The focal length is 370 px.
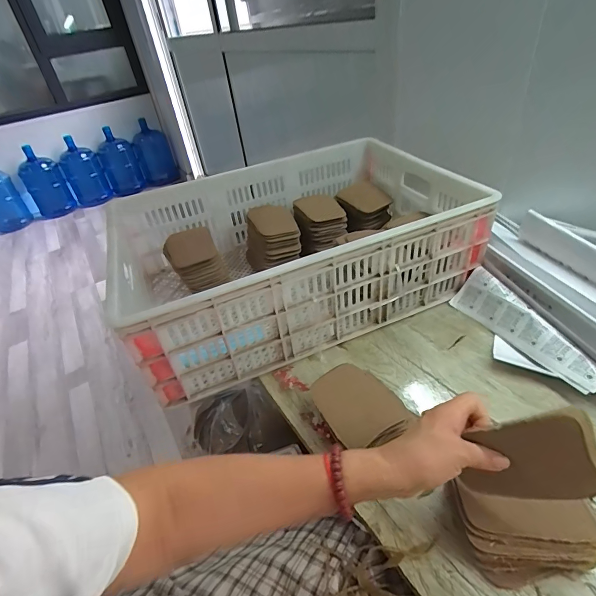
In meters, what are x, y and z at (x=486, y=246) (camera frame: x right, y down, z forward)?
(0.333, -0.091, 0.650)

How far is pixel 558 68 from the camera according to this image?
2.256 feet

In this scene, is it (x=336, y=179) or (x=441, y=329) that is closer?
(x=441, y=329)

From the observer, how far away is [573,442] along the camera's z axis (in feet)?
1.022

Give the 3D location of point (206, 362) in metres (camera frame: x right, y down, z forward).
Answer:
(-0.135, 0.095, 0.539)

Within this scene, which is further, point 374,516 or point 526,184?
point 526,184

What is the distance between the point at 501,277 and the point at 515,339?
0.398 ft

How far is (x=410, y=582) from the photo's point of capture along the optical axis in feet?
1.199

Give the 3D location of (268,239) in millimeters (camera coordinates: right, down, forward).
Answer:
(-60, -122, 761)

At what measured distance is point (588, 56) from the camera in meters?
0.669

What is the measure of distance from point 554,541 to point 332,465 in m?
0.226

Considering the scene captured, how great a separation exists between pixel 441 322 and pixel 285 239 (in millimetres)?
344

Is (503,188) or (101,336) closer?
(503,188)

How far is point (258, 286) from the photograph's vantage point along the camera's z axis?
0.492m

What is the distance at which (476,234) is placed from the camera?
2.004ft

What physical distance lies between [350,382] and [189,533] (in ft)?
0.903

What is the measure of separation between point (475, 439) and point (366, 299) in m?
0.303

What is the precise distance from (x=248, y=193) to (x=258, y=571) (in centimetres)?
71.2

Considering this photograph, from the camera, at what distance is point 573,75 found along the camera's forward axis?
693 millimetres

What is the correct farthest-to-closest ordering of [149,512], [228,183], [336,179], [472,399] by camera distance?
[336,179] → [228,183] → [472,399] → [149,512]

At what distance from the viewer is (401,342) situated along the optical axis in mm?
618

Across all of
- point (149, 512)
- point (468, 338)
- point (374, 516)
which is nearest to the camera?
point (149, 512)

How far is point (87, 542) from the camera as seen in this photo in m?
0.242
